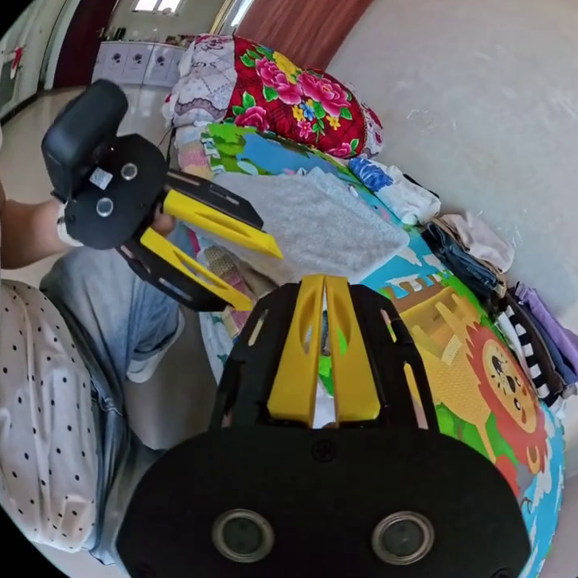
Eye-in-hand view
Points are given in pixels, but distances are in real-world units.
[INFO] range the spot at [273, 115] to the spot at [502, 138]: 99 cm.
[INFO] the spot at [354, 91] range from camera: 96 cm.
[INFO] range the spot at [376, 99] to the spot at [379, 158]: 39 cm.
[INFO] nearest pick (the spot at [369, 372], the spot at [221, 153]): The spot at [369, 372].
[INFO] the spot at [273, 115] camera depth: 64 cm.
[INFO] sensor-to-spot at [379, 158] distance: 106 cm.
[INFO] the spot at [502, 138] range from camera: 54 cm.
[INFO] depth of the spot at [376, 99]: 96 cm.
